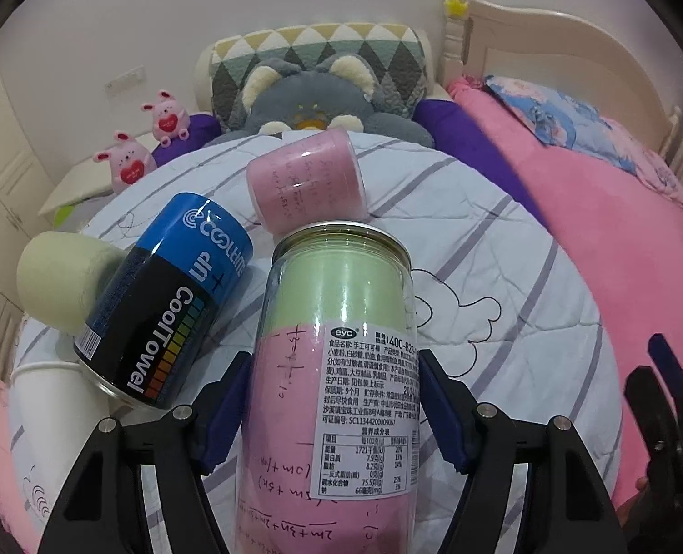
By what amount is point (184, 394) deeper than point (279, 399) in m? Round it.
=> 0.05 metres
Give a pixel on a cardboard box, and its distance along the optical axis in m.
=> not in frame
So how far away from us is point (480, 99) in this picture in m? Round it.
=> 0.71 metres
